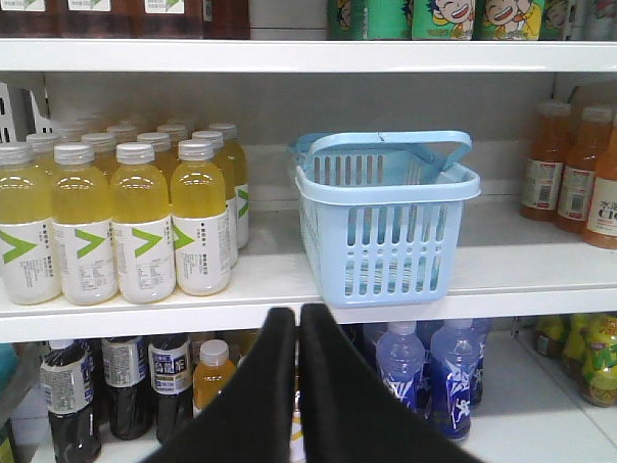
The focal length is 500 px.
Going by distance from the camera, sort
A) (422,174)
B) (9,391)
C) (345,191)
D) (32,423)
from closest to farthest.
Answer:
1. (345,191)
2. (422,174)
3. (9,391)
4. (32,423)

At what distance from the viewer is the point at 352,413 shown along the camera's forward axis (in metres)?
0.07

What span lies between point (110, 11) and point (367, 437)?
546mm

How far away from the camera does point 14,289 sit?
1.878 ft

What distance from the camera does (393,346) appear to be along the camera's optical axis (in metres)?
0.74

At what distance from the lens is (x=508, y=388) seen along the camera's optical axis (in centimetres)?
92.8

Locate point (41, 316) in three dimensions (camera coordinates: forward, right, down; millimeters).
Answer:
(568, -301, 95)

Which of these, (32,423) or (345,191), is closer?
(345,191)

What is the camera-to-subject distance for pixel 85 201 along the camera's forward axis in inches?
21.53

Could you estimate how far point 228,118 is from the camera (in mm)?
866

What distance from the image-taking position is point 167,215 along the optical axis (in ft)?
1.88

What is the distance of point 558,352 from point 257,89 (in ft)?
2.44

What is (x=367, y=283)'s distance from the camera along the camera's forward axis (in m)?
0.58

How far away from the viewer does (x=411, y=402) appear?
763mm

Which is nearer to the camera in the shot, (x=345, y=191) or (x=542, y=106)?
(x=345, y=191)

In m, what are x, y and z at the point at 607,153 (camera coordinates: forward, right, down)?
(0.742, 0.430, -0.113)

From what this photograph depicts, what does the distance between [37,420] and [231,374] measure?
54.6 centimetres

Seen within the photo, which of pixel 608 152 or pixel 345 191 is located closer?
pixel 345 191

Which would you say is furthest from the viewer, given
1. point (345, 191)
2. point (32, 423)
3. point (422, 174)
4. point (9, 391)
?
point (32, 423)

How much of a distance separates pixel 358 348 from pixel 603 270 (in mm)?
370

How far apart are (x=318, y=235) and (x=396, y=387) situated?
0.31 meters

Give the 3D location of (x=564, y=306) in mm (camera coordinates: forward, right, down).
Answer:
(656, 323, 94)

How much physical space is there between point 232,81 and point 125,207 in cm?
37.9
